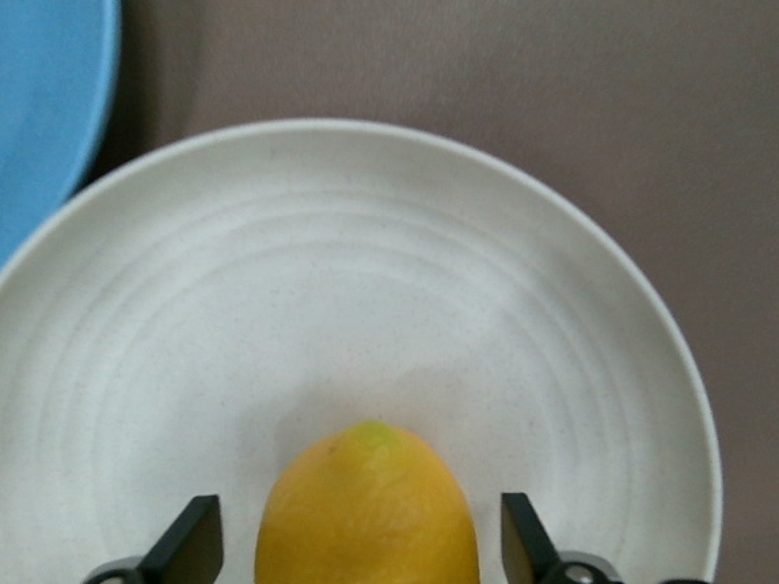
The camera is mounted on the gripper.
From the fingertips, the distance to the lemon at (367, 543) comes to 1.8 in.
